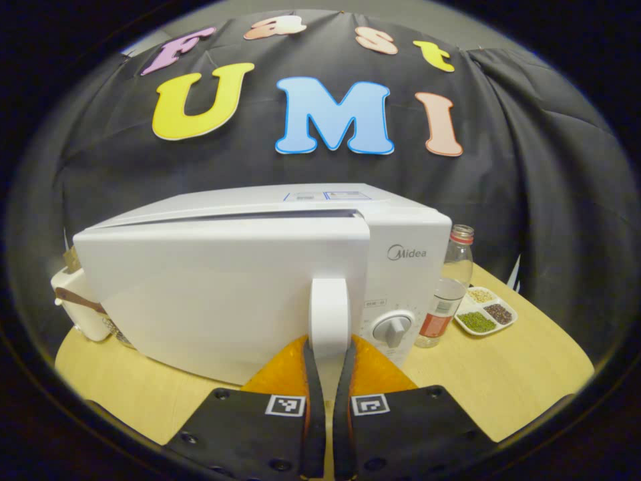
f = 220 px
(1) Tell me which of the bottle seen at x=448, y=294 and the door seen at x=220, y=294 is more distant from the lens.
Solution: The bottle.
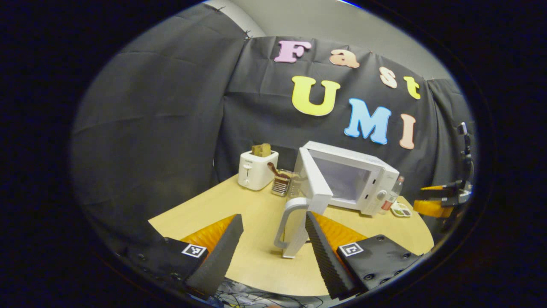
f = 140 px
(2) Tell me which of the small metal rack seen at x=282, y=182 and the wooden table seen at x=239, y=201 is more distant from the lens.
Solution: The small metal rack.
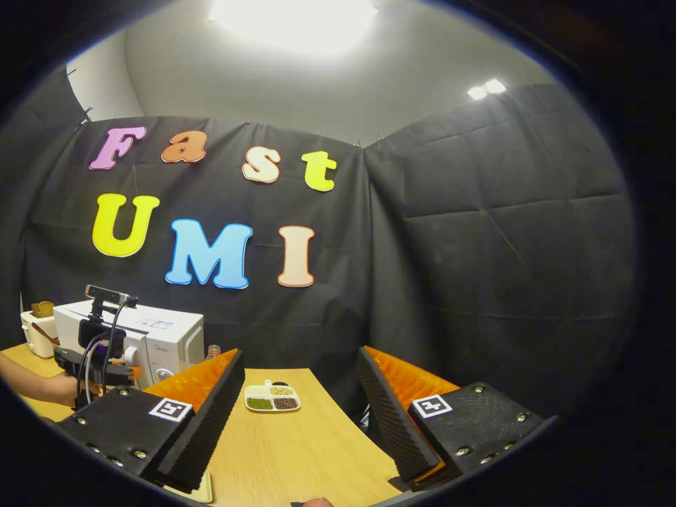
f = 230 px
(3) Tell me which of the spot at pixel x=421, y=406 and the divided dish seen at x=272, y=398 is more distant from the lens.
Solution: The divided dish seen at x=272, y=398.
